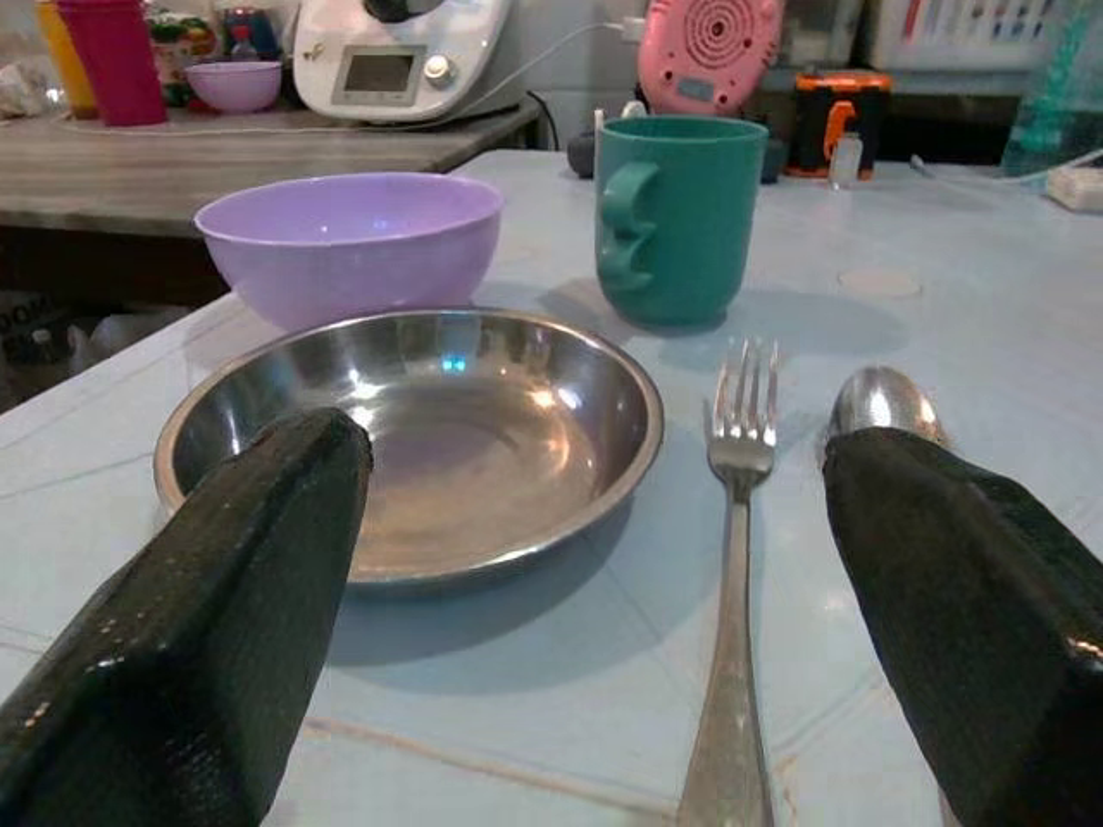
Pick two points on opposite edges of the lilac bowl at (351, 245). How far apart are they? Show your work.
Physical span ≈ 12.1 cm
Endpoints: (218, 267), (499, 222)
Apparent span = √((499 - 218)² + (267 - 222)²) = 285 px
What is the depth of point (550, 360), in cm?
27.6
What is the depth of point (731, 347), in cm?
33.4
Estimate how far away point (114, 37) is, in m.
0.885
